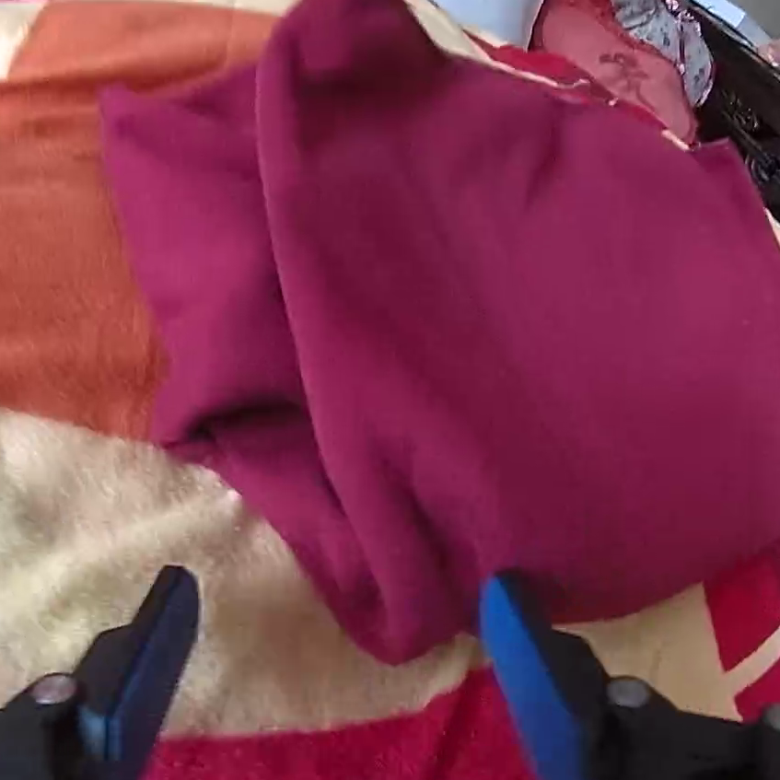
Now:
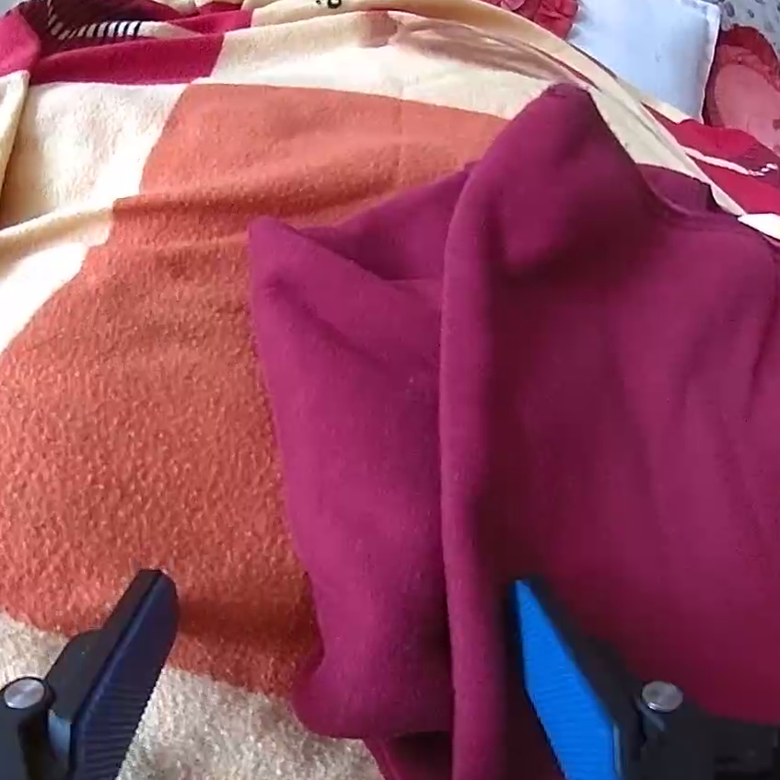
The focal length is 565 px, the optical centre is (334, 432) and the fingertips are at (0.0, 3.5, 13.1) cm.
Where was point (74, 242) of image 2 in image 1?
out of view
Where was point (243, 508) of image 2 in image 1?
[97, 287]
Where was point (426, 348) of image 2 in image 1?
[252, 169]
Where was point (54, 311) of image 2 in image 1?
out of view
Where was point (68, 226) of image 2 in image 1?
out of view
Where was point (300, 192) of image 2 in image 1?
[143, 71]
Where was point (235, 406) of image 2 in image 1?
[90, 220]
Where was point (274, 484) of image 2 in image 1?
[123, 270]
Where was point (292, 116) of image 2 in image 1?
[139, 20]
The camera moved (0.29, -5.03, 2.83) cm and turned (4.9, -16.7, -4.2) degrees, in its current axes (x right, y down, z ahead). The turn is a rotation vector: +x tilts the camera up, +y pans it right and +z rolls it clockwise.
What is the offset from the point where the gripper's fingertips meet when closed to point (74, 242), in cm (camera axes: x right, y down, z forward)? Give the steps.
In image 1: out of view, so can't triangulate
Estimated depth ≈ 17.4 cm
Right of the camera ≈ -9.1 cm
Down from the camera ≈ -6.6 cm
Offset = (right, down, depth) - fingertips = (-9.1, -6.6, 17.4) - (0.0, 3.5, 13.1) = (-9.1, -10.1, 4.3) cm
Would closing now pinch that exact spot? no
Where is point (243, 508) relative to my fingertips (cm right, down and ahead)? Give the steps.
In image 1: (97, 287)
Lens distortion: too large to triangulate
Estimated depth ≈ 13.9 cm
Right of the camera = (x - centre x) · depth / focal length = (243 - 334) · 13.9 / 565 = -2.2 cm
Down from the camera = (y - centre y) · depth / focal length = (508 - 432) · 13.9 / 565 = 1.9 cm
Offset = (right, down, depth) - fingertips = (-2.2, 1.9, 13.9) - (0.0, 3.5, 13.1) = (-2.2, -1.6, 0.8) cm
Would closing now pinch that exact spot? maybe
